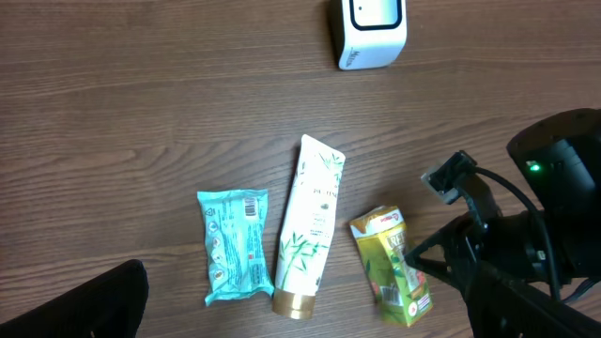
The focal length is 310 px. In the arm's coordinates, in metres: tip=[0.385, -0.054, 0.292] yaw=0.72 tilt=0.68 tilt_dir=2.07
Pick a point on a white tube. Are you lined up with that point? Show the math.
White tube: pixel (307, 228)
Where the gripper would land if lowered vertically: (258, 245)
Error right in the image ≈ 0.058 m
Error up in the image ≈ 0.020 m
Image right, in the arm's axes = (cos(yaw), sin(yaw)) = (cos(0.72), sin(0.72)) = (0.752, 0.659)
Image up, in the arm's axes = (-sin(yaw), cos(yaw)) = (-0.659, 0.752)
Move = error right × image right + error up × image up = 0.058 × (0.752, 0.659) + 0.020 × (-0.659, 0.752) = (0.030, 0.053) m
Target = tip + move = (0.385, -0.054) + (0.030, 0.053) = (0.415, -0.001) m
Distance to move = √(0.030² + 0.053²) = 0.061 m
Lined up (within 0.02 m)? 0.061 ≥ 0.02, so no
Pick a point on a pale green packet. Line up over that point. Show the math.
Pale green packet: pixel (235, 207)
Where the gripper would land if lowered vertically: (258, 245)
Error right in the image ≈ -0.028 m
Error up in the image ≈ 0.043 m
Image right, in the arm's axes = (cos(yaw), sin(yaw)) = (cos(0.72), sin(0.72)) = (0.752, 0.659)
Image up, in the arm's axes = (-sin(yaw), cos(yaw)) = (-0.659, 0.752)
Move = error right × image right + error up × image up = -0.028 × (0.752, 0.659) + 0.043 × (-0.659, 0.752) = (-0.049, 0.014) m
Target = tip + move = (0.385, -0.054) + (-0.049, 0.014) = (0.336, -0.040) m
Distance to move = √((-0.049)² + 0.014²) = 0.051 m
Lined up before moving (within 0.02 m)? 0.051 ≥ 0.02, so no
